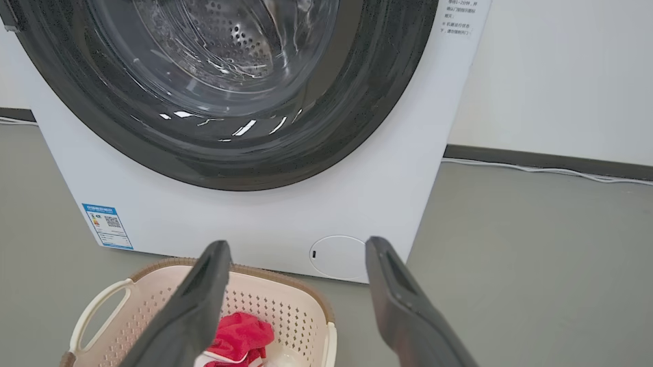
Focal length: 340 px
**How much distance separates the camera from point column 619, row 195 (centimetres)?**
92.1 cm

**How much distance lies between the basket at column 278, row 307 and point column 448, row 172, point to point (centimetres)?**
67.5 cm

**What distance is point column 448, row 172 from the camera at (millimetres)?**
959 mm

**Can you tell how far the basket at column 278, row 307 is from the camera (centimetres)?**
45.2 cm

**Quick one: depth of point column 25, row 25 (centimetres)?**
35.0 cm

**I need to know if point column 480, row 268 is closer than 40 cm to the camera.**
no

